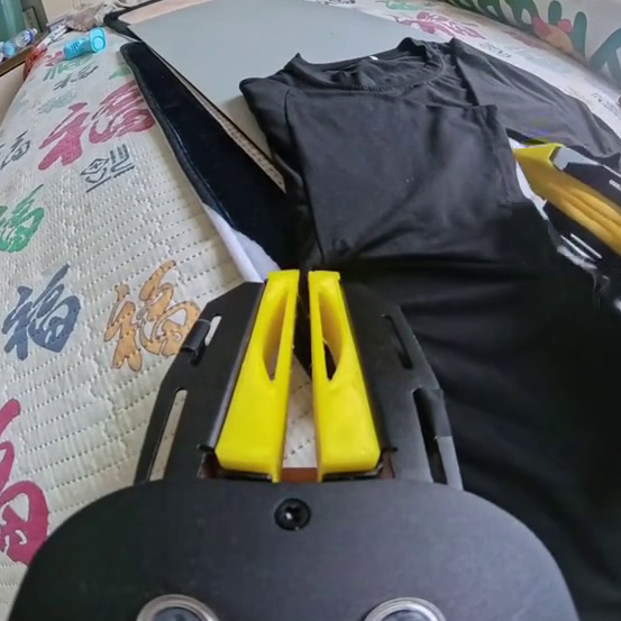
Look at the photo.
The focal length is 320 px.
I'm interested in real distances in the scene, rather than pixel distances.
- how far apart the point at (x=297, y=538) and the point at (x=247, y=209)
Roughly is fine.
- 0.26 meters or so.
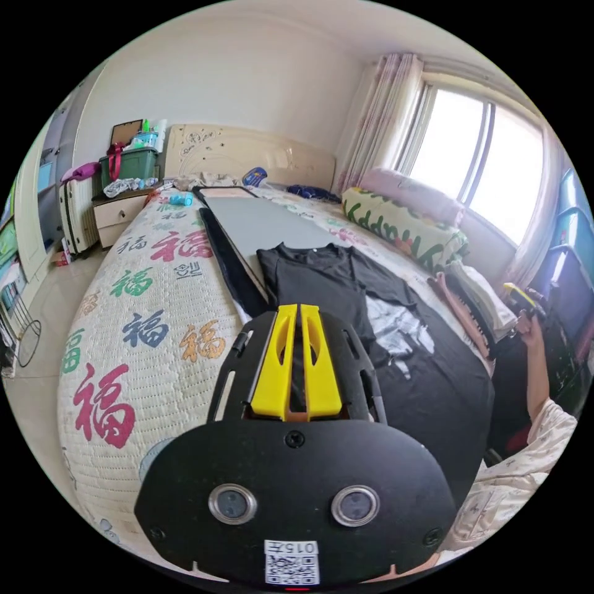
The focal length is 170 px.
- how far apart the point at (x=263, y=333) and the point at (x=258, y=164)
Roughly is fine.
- 2.60 meters or so.
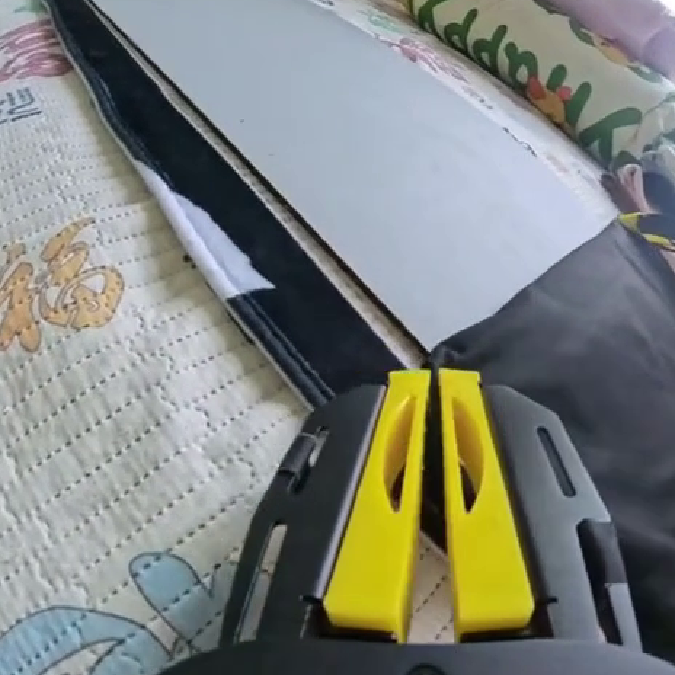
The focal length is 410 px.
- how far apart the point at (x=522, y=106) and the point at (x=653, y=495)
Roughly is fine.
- 1.19 meters or so.
